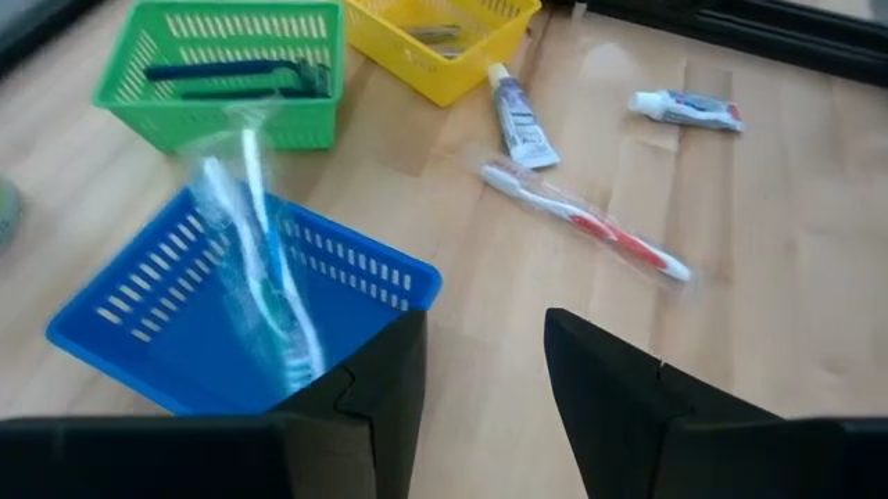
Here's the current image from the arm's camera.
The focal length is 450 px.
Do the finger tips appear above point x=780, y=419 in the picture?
yes
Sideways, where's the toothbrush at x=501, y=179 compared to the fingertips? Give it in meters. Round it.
0.03 to the right
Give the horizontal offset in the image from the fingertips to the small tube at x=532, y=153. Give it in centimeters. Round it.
5 to the right
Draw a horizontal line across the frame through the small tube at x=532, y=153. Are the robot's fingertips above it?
no
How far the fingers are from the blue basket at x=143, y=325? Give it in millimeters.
223
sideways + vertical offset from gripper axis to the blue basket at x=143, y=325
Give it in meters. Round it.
0.18 to the left / 0.06 down
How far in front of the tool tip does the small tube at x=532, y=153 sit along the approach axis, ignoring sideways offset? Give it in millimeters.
253
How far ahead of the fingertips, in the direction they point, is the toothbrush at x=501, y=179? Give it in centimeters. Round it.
23
